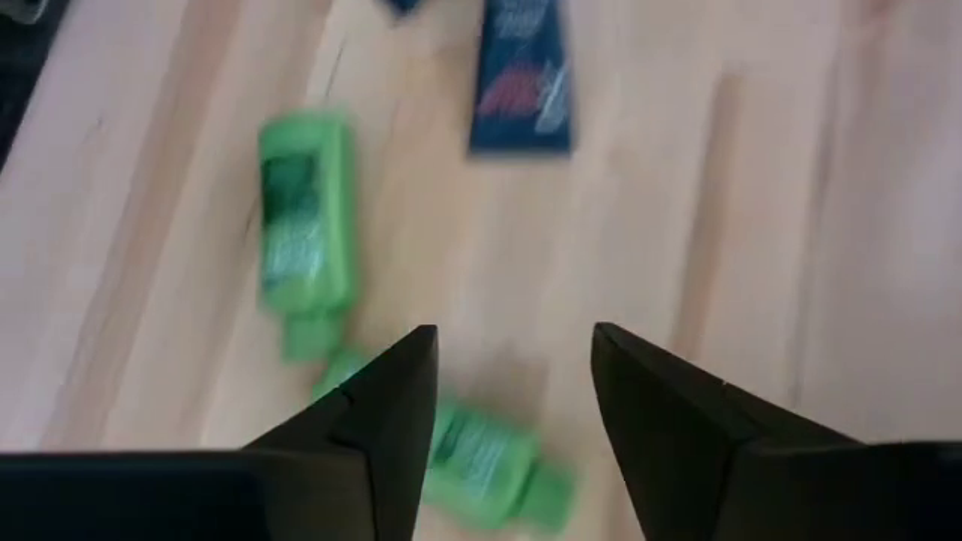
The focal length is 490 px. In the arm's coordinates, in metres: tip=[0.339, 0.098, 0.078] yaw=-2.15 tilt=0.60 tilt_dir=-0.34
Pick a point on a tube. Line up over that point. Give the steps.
Tube: at (523, 75)
Spot straight below the gripper: (541, 362)
Offset right in the image: about -0.005 m
Offset up in the image: about 0.117 m
Image right, in the arm's axes = (cos(yaw), sin(yaw)) = (cos(-2.15), sin(-2.15)) = (-0.547, -0.837)
Image up, in the arm's axes = (-sin(yaw), cos(yaw)) = (0.837, -0.547)
Move = offset right * image right + offset up * image up = -0.005 * (-0.547, -0.837) + 0.117 * (0.837, -0.547) = (0.101, -0.060) m
Goal = tip + move = (0.339, 0.098) + (0.101, -0.060) = (0.440, 0.038) m
Distance to move = sqrt(0.101^2 + (-0.060)^2) = 0.117 m
Lined up before the move (within 0.02 m)? 0.117 >= 0.02, so no
